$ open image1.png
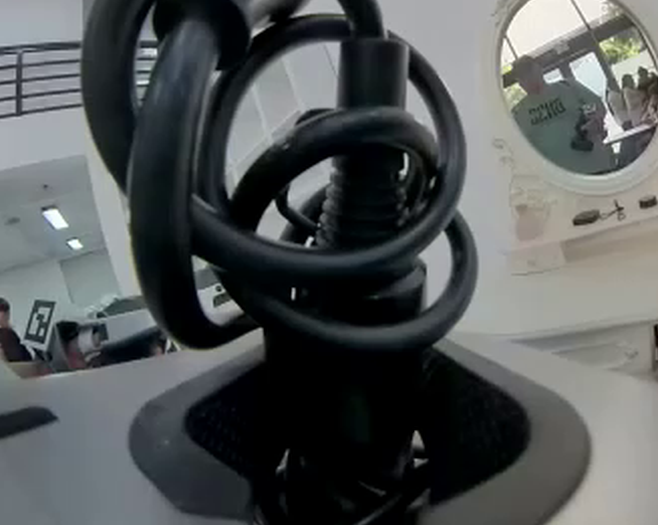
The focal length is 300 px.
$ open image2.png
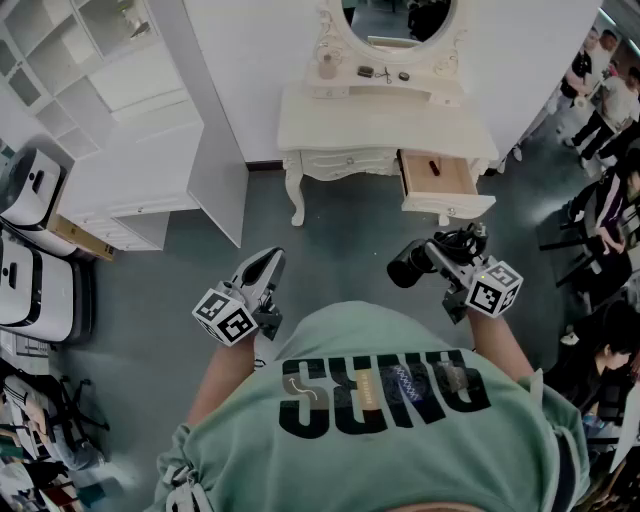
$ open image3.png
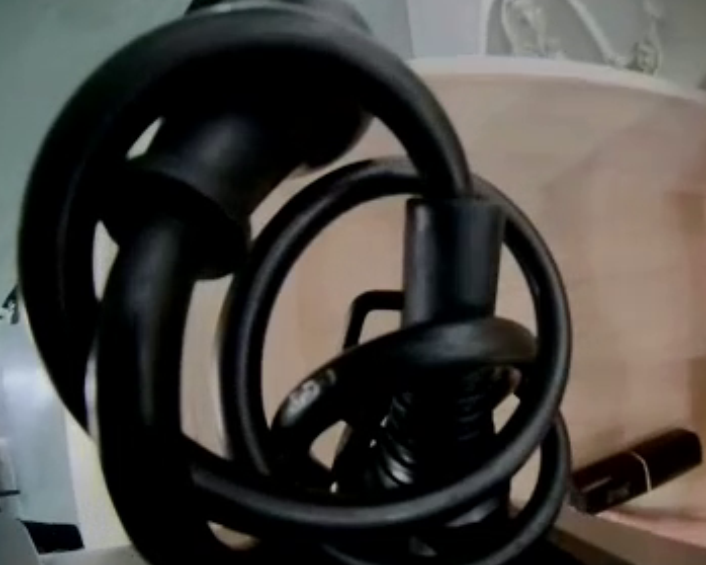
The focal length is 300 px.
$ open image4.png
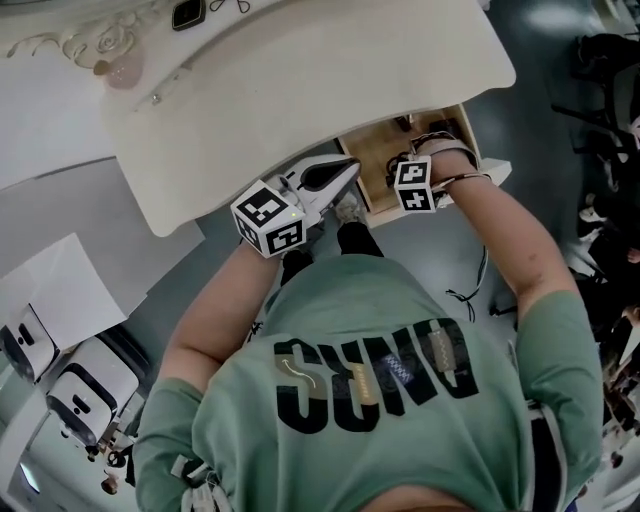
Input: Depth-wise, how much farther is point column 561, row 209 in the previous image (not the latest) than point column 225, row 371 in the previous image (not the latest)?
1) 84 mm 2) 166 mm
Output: 1
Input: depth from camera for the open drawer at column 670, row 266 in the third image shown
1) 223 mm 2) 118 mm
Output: 2
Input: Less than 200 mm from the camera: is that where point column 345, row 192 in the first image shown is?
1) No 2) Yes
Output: 2
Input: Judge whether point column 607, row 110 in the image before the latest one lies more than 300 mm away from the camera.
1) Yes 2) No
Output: 2
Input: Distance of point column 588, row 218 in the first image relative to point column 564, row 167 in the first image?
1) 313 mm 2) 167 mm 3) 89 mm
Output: 2
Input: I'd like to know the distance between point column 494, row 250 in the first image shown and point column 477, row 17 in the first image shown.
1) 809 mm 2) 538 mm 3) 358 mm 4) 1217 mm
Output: 1
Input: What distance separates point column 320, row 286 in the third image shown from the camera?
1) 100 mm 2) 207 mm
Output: 2
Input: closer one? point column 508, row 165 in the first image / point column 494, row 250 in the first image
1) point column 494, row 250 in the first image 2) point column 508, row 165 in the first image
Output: 2
